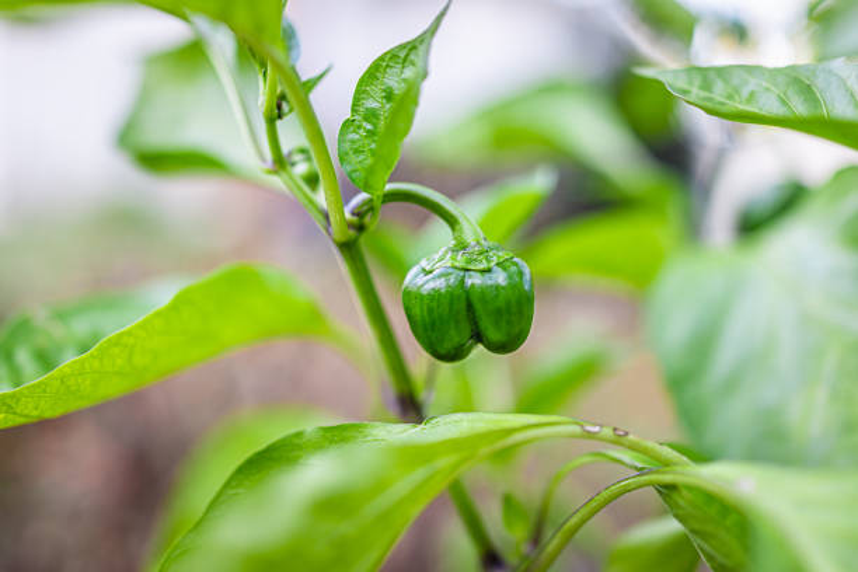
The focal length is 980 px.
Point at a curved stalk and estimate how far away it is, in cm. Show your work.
Location: (314, 146)
Edges: (275, 51), (348, 240)
Size in pixels = sqrt((348 - 275)^2 + (240 - 51)^2) = 203 px
Real size ≈ 4.4 cm
Distance from the camera = focal length * real size / size in pixels = 980 * 4.4 / 203 = 21.2 cm
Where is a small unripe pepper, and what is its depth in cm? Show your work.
Location: (468, 300)
Edges: (405, 309), (532, 292)
Size in pixels = sqrt((532 - 405)^2 + (309 - 292)^2) = 128 px
Real size ≈ 2.9 cm
Distance from the camera = focal length * real size / size in pixels = 980 * 2.9 / 128 = 22.2 cm
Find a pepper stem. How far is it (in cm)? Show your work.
Location: (429, 203)
Edges: (355, 196), (484, 234)
Size in pixels = sqrt((484 - 355)^2 + (234 - 196)^2) = 134 px
Real size ≈ 3.1 cm
Distance from the camera = focal length * real size / size in pixels = 980 * 3.1 / 134 = 22.7 cm
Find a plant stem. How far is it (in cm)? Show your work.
Location: (353, 253)
Edges: (278, 55), (484, 530)
Size in pixels = sqrt((484 - 278)^2 + (530 - 55)^2) = 518 px
Real size ≈ 12.3 cm
Distance from the camera = focal length * real size / size in pixels = 980 * 12.3 / 518 = 23.3 cm
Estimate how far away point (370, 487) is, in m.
0.188
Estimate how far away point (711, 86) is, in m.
0.209
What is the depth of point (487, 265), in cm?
22.2
